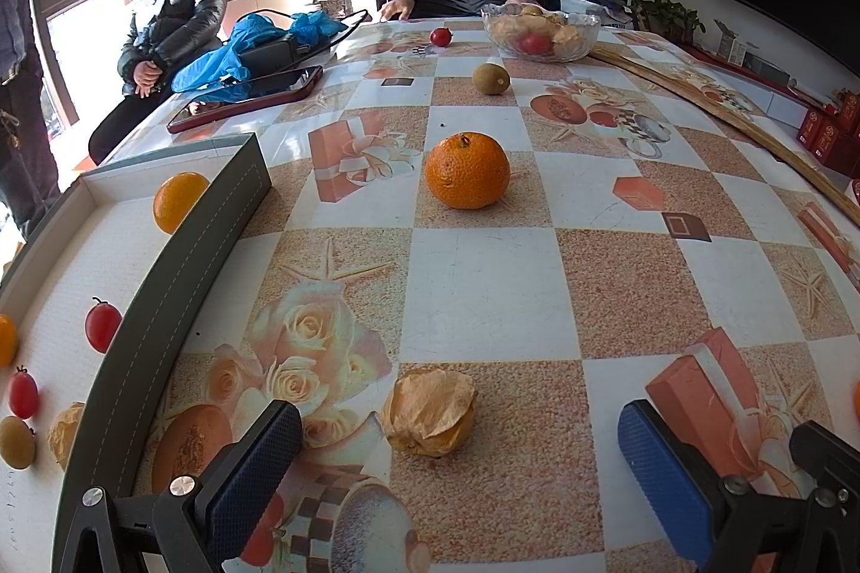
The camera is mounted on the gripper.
To stop the papery husked fruit near x=430, y=411 from being pushed sideways into the orange fruit near x=180, y=201, which side of the papery husked fruit near x=430, y=411 should a stopper go on, left or right, as the camera sees it?
left
To push the orange fruit near x=180, y=201 off the nearer of the photo's left and right edges, which side of it do I poke, right or left?
right
Scanning this photo from bottom to top, which do you reach first, the orange fruit near x=180, y=201 or the small red tomato near x=442, y=37?
the orange fruit
